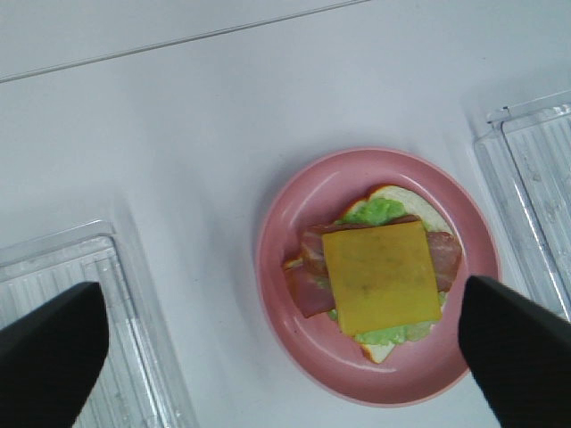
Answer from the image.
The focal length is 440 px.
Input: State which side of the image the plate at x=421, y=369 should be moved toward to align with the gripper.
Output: left
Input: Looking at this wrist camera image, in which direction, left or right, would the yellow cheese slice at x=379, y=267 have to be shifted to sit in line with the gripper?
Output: left
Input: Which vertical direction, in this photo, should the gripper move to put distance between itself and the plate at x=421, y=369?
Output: up
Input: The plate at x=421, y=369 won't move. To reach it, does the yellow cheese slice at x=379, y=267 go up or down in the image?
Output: down
